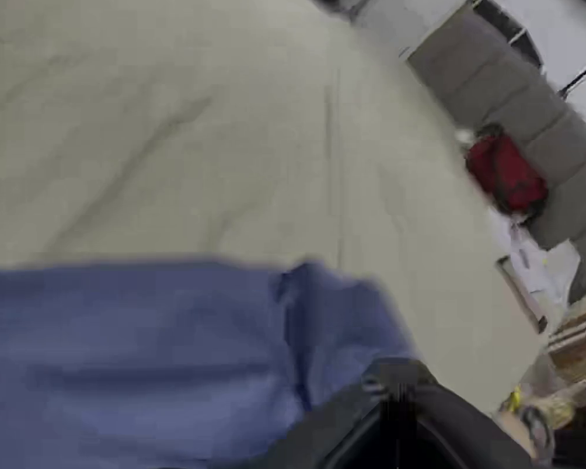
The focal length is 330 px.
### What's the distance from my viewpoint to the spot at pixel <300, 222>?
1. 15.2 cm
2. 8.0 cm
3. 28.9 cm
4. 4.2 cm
3. 28.9 cm

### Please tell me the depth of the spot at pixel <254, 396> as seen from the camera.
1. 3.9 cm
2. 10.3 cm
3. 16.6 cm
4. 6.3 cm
3. 16.6 cm

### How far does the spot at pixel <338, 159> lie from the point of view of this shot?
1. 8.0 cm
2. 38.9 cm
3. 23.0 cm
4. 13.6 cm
2. 38.9 cm

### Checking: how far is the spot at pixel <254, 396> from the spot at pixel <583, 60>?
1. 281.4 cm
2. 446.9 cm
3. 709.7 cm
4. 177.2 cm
3. 709.7 cm

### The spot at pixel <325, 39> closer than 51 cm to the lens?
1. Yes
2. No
2. No

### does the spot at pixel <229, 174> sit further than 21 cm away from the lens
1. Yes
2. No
1. Yes

